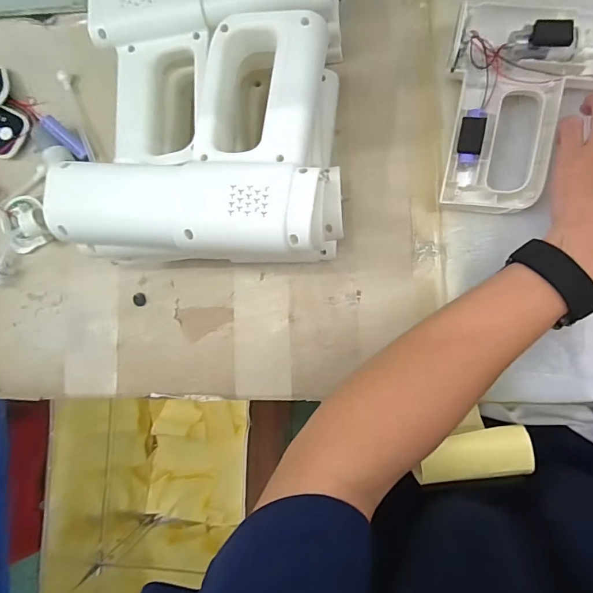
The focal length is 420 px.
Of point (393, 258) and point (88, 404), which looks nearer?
point (393, 258)

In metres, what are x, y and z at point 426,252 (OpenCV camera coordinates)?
(0.125, -0.043, 0.386)

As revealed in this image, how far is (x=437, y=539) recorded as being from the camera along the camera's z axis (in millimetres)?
298

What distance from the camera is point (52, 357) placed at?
17.78 inches

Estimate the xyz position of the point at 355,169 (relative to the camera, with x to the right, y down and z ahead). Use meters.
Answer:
(0.060, -0.126, 0.398)

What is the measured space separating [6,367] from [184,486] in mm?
824

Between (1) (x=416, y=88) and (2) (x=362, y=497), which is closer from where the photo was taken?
(2) (x=362, y=497)

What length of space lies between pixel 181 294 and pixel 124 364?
0.292 ft

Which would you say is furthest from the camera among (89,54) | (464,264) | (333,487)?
(89,54)

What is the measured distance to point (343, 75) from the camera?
1.311 ft

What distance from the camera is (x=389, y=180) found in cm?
39.1

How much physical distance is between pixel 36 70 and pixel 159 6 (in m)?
0.187

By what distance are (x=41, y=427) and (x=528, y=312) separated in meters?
0.816

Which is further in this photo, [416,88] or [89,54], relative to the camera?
[89,54]

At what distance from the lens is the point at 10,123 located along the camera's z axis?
45.7 cm

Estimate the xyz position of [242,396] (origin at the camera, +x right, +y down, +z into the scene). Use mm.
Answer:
(-48, 93, 415)

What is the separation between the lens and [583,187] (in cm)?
28.7

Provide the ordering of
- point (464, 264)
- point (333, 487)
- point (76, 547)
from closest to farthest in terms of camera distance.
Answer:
point (333, 487), point (464, 264), point (76, 547)

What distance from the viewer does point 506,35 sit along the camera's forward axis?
1.144 feet

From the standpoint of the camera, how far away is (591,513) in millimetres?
284

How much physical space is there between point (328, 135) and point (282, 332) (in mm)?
195

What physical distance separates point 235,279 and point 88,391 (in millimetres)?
186

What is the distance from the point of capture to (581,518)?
0.281 metres
